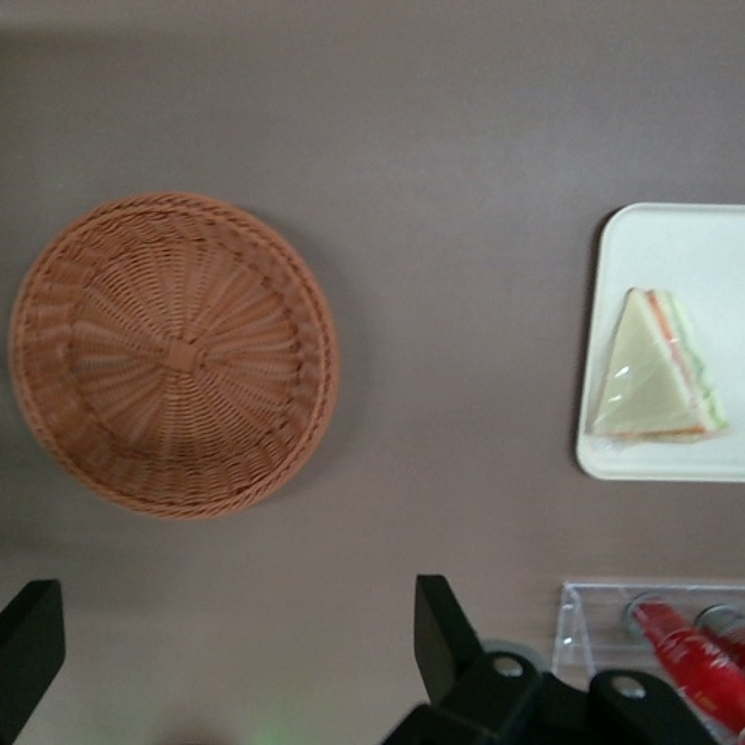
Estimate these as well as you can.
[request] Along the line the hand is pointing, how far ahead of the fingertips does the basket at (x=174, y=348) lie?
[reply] 0.422 meters
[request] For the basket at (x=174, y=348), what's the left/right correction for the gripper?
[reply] 0.127 meters left
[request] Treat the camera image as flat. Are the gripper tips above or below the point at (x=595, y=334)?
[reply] below
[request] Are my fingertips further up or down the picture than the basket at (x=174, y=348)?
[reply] down
